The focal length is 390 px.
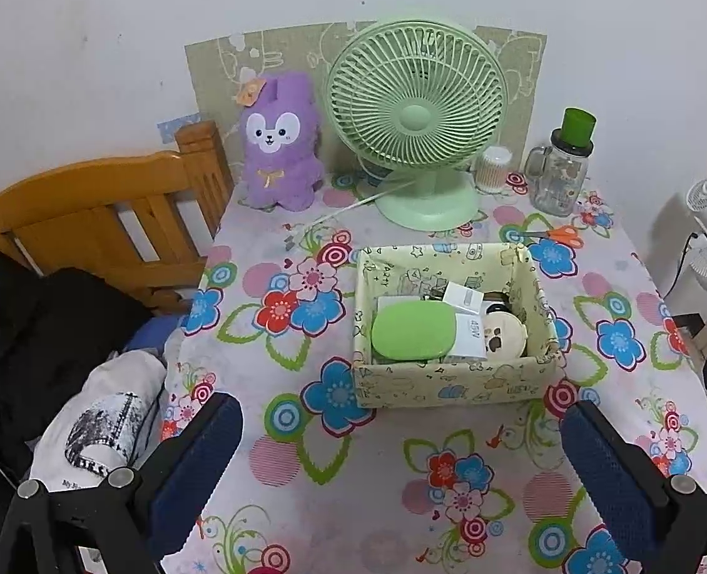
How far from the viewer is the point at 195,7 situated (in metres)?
0.451

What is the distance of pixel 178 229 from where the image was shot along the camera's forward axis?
0.755m

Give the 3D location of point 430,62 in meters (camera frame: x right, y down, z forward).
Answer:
(0.073, -0.234, 0.344)

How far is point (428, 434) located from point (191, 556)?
29.3 centimetres

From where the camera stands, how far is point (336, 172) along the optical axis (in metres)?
0.703

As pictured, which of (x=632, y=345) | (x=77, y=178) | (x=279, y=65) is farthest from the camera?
(x=77, y=178)

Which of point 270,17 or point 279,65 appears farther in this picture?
point 279,65

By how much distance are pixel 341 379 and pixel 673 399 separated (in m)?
0.433

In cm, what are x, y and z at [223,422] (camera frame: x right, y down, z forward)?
(-3.7, 3.8, 10.0)

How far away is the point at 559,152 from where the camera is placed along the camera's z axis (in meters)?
0.512

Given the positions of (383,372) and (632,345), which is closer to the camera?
(383,372)

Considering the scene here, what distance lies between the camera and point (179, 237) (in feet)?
2.528

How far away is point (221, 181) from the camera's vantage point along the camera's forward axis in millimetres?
655

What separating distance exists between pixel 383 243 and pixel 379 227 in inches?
1.46

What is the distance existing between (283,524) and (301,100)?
568 millimetres

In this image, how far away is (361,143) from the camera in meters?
0.468

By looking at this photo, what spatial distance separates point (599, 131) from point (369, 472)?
2.376ft

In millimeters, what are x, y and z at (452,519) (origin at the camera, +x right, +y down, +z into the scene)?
(91, 230, 319)

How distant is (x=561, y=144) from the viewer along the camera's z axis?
1.639ft

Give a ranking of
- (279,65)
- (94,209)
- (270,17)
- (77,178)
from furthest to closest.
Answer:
(94,209) > (77,178) > (279,65) > (270,17)

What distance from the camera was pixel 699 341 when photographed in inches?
42.40

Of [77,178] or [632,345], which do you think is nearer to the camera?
[632,345]

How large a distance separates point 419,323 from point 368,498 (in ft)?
0.634
